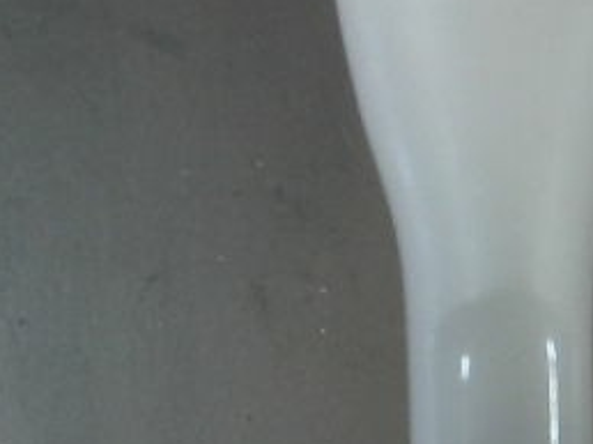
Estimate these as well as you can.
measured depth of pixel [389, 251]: 22.0 cm
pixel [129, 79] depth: 21.4 cm
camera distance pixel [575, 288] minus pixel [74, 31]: -9.3 cm
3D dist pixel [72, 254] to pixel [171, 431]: 4.4 cm
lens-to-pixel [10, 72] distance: 21.5 cm
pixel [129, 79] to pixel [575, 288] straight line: 11.9 cm
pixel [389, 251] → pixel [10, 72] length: 8.2 cm
